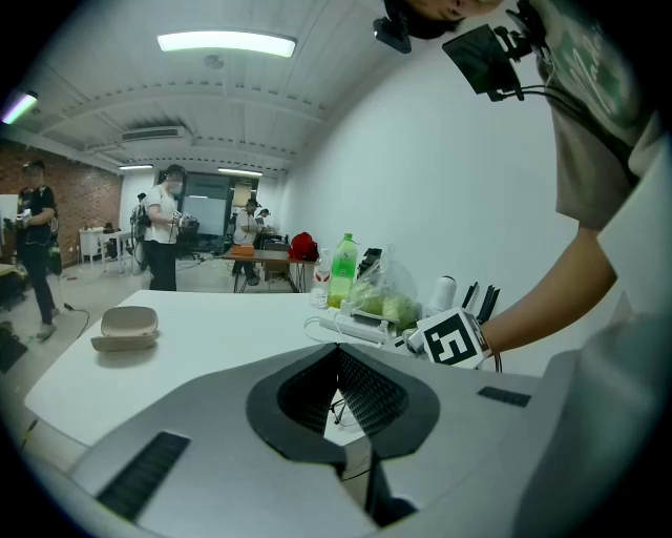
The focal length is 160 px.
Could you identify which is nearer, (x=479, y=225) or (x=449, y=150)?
(x=479, y=225)

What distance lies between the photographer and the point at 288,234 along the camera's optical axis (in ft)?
10.400

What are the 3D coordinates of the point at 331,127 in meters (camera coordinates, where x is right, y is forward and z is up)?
(-0.058, 1.707, 1.845)

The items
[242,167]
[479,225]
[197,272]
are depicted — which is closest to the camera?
[479,225]

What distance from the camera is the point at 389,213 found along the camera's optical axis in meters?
0.900

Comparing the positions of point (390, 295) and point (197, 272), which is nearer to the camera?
point (390, 295)

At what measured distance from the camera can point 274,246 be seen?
2794mm

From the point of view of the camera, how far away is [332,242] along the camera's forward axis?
150.2 centimetres

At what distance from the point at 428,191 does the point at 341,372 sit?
2.771 ft

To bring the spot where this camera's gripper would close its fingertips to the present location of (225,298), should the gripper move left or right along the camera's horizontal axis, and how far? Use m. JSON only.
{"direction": "left", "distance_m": 0.430}

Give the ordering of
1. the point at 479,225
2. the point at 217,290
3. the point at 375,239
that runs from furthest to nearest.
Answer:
the point at 217,290 > the point at 375,239 > the point at 479,225

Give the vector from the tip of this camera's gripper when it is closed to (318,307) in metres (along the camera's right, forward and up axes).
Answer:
(-0.075, 0.504, -0.100)

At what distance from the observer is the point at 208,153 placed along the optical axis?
2854 mm

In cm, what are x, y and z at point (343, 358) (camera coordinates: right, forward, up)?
(0.5, 9.6, -5.9)

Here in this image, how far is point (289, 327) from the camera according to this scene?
0.457m

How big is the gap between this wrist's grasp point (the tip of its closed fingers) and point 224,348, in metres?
0.361

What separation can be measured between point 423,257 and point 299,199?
7.861 ft

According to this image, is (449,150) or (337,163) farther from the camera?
(337,163)

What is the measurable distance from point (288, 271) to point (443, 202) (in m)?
2.799

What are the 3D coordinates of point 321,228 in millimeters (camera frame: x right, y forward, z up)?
(-152, 1715, 433)

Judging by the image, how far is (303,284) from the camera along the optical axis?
206.2 centimetres

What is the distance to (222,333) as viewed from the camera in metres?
0.355

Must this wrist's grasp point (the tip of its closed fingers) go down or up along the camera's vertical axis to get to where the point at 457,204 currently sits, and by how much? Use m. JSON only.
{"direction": "up", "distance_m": 0.321}

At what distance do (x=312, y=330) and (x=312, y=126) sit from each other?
10.362 ft

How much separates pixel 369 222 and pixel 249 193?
4441 mm

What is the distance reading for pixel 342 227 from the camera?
4.418ft

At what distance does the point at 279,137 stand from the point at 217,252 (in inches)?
134.89
